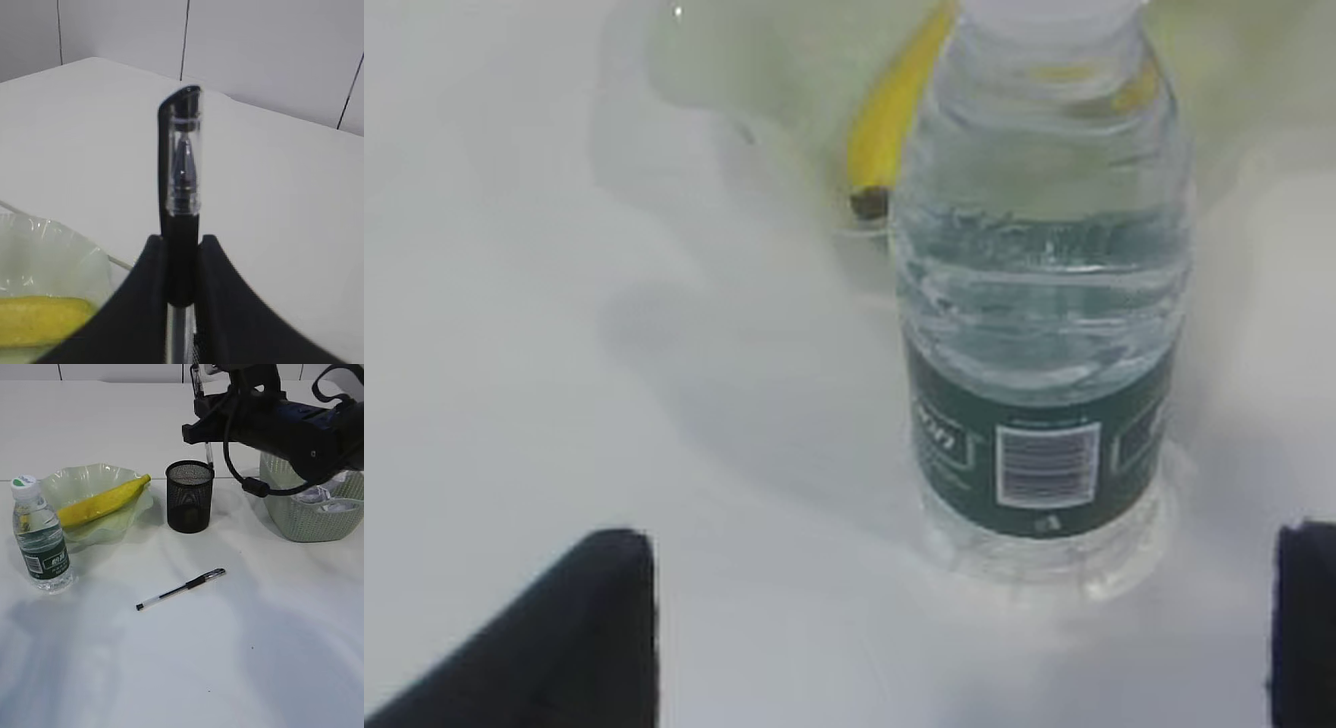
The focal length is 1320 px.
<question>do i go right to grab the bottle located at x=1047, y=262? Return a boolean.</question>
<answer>true</answer>
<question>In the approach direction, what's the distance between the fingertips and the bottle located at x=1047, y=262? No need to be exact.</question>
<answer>12 cm</answer>
